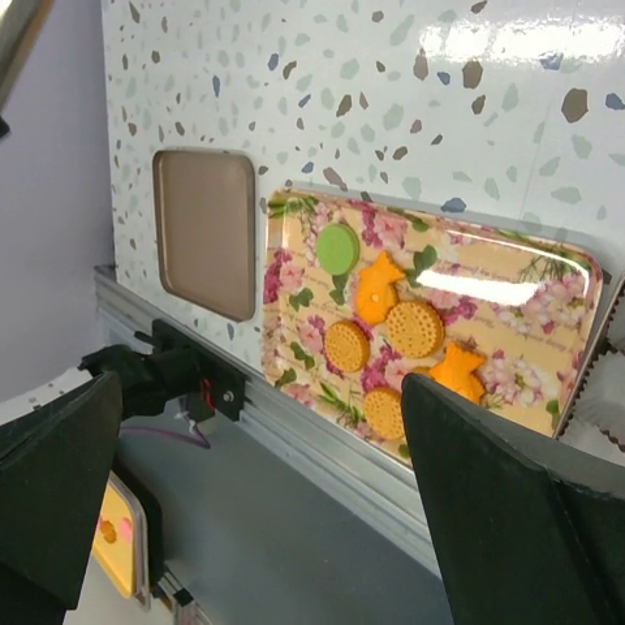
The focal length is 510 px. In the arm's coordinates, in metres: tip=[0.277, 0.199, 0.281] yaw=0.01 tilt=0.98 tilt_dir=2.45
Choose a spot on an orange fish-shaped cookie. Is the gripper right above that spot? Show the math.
Orange fish-shaped cookie: pixel (375, 298)
Where the gripper would land: (582, 263)
Offset right in the picture ≈ -0.143 m
Offset up in the picture ≈ -0.050 m
Picture right, in the arm's axes = (cos(yaw), sin(yaw)) = (cos(0.01), sin(0.01)) = (1.000, 0.010)
Picture up, in the arm's axes = (-sin(yaw), cos(yaw)) = (-0.010, 1.000)
Move = offset right * picture right + offset up * picture up = -0.143 * (1.000, 0.010) + (-0.050) * (-0.010, 1.000) = (-0.142, -0.051) m
Goal = tip + move = (0.277, 0.199) + (-0.142, -0.051) = (0.135, 0.148) m
Distance to move = sqrt((-0.142)^2 + (-0.051)^2) = 0.151 m
Lined up (within 0.02 m)? 0.151 >= 0.02, so no
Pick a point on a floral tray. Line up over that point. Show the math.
Floral tray: pixel (513, 296)
Where the gripper would land: (582, 263)
Offset right in the picture ≈ -0.039 m
Offset up in the picture ≈ -0.030 m
Picture right, in the arm's axes = (cos(yaw), sin(yaw)) = (cos(0.01), sin(0.01)) = (1.000, 0.010)
Picture up, in the arm's axes = (-sin(yaw), cos(yaw)) = (-0.010, 1.000)
Move = offset right * picture right + offset up * picture up = -0.039 * (1.000, 0.010) + (-0.030) * (-0.010, 1.000) = (-0.039, -0.030) m
Goal = tip + move = (0.277, 0.199) + (-0.039, -0.030) = (0.238, 0.169) m
Distance to move = sqrt((-0.039)^2 + (-0.030)^2) = 0.049 m
Lined up already (within 0.02 m)? 0.049 >= 0.02, so no
